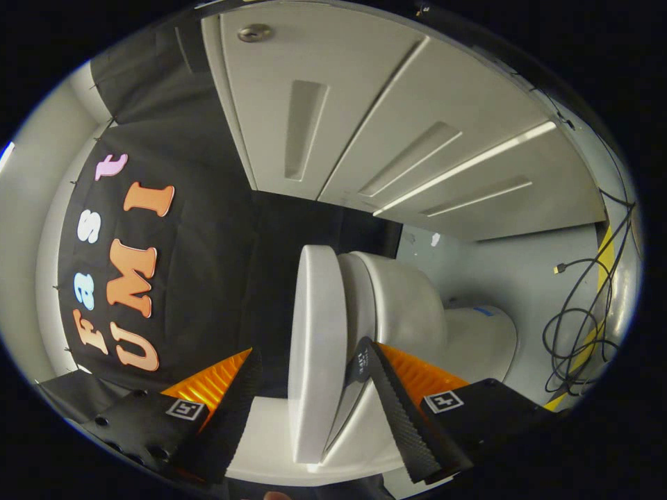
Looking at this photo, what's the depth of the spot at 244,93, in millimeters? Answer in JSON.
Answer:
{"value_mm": 144}
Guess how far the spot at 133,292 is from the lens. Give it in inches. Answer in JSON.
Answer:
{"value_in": 31.8}
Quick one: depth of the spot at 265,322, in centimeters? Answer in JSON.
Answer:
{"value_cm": 100.4}
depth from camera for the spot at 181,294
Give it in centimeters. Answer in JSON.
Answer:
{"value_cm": 88.6}
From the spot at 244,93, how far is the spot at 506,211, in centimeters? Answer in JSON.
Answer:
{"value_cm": 35.0}
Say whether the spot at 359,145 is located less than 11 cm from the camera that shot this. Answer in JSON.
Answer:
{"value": false}
